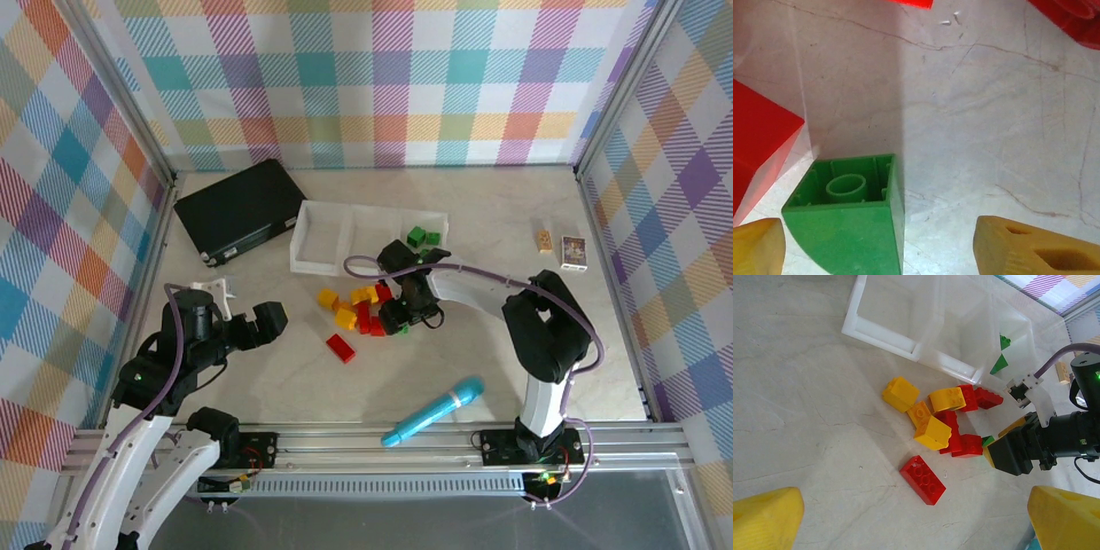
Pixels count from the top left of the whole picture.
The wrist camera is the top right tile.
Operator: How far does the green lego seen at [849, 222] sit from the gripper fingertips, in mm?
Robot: Distance is 13 millimeters.
